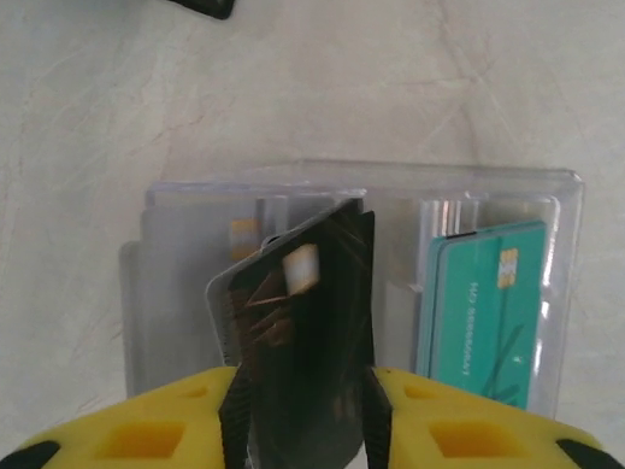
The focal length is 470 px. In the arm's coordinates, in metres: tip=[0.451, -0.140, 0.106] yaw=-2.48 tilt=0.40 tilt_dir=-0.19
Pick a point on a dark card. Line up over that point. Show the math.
Dark card: pixel (302, 310)
Where the gripper would land: (343, 321)
Offset right in the picture ≈ -0.009 m
Offset up in the picture ≈ 0.006 m
Picture right, in the arm's axes = (cos(yaw), sin(yaw)) = (cos(-2.48), sin(-2.48)) = (-0.789, -0.614)
Picture up, in the arm's axes = (-sin(yaw), cos(yaw)) = (0.614, -0.789)
Move = offset right × picture right + offset up × picture up = -0.009 × (-0.789, -0.614) + 0.006 × (0.614, -0.789) = (0.011, 0.001) m
New position = tip + move = (0.451, -0.140) + (0.011, 0.001) = (0.462, -0.139) m
Length of the move = √(0.011² + 0.001²) = 0.011 m
Lined up already (within 0.02 m)? 0.011 < 0.02, so yes
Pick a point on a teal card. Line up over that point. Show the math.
Teal card: pixel (485, 310)
Where the gripper would land: (343, 321)
Offset right in the picture ≈ 0.037 m
Offset up in the picture ≈ 0.003 m
Picture right, in the arm's axes = (cos(yaw), sin(yaw)) = (cos(-2.48), sin(-2.48)) = (-0.789, -0.614)
Picture up, in the arm's axes = (-sin(yaw), cos(yaw)) = (0.614, -0.789)
Move = offset right × picture right + offset up × picture up = 0.037 × (-0.789, -0.614) + 0.003 × (0.614, -0.789) = (-0.027, -0.025) m
New position = tip + move = (0.451, -0.140) + (-0.027, -0.025) = (0.424, -0.165) m
Length of the move = √((-0.027)² + (-0.025)²) = 0.037 m
Lined up already (within 0.02 m)? 0.037 ≥ 0.02, so no
